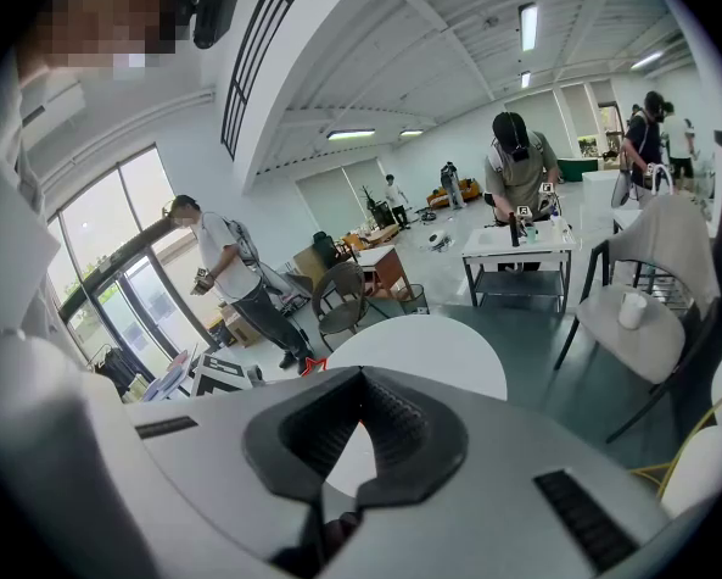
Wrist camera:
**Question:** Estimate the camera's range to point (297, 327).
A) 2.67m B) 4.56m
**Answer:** A

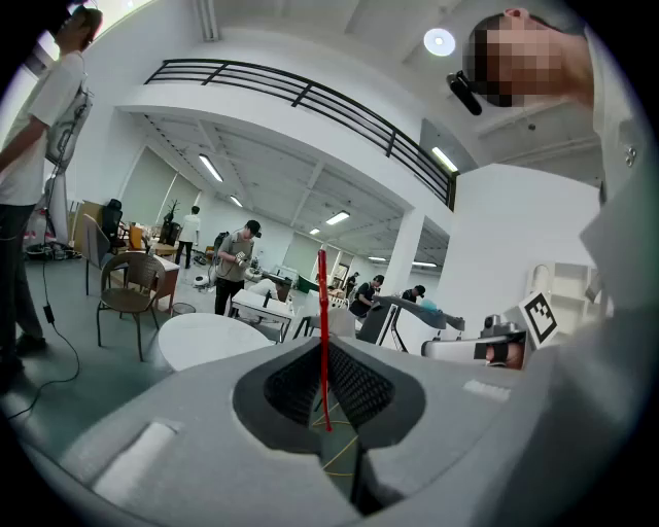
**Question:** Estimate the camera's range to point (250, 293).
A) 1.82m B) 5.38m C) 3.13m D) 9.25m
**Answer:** A

